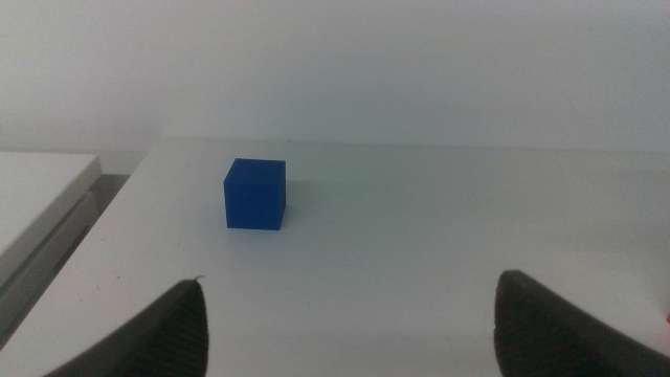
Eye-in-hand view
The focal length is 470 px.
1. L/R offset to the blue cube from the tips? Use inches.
left by 3.1 in
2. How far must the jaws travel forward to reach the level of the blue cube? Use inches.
12.0 in
